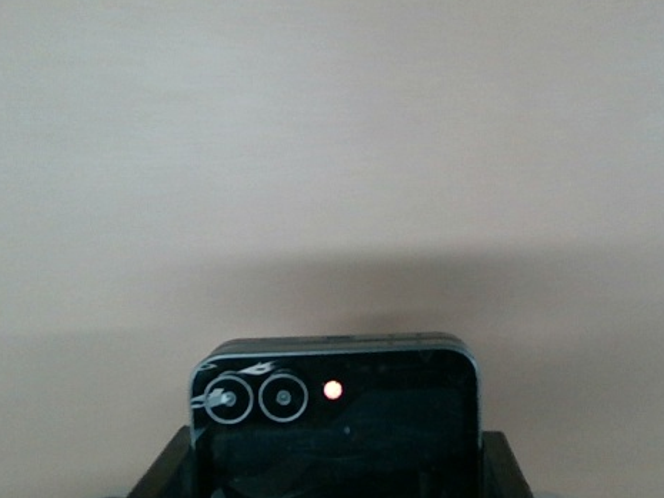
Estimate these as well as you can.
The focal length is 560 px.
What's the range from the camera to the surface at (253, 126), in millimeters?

251

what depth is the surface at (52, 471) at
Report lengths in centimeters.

27

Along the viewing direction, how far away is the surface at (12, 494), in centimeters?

27

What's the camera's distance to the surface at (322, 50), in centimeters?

25

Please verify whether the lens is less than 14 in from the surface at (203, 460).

Yes.

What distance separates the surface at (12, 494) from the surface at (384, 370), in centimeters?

22

